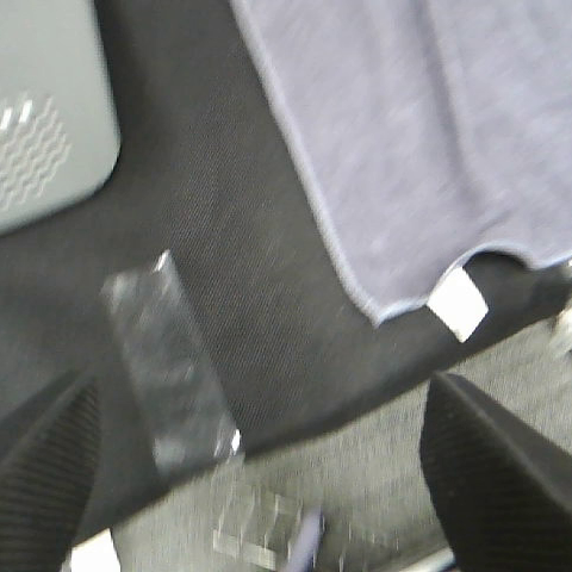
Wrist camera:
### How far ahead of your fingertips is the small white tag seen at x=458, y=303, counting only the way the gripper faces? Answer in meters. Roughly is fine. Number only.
0.24

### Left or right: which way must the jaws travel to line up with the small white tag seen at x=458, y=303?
right

